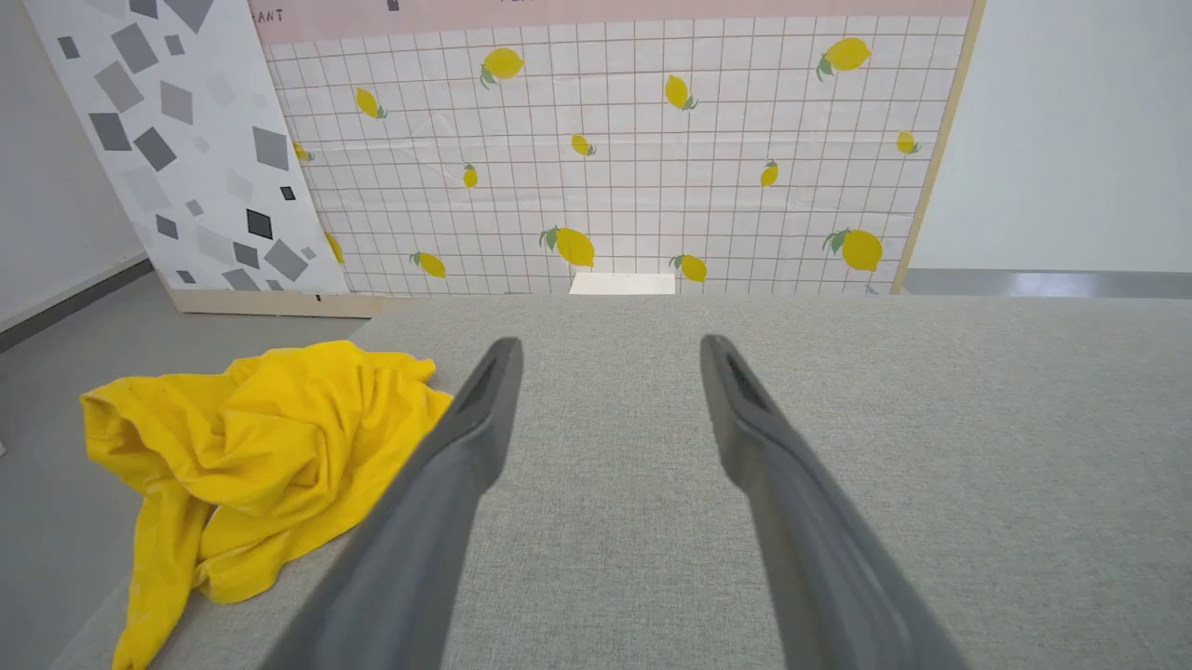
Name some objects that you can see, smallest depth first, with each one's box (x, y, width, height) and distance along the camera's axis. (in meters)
yellow cloth: [82, 342, 369, 328], 0.215 m
white box: [569, 272, 107, 23], 0.976 m

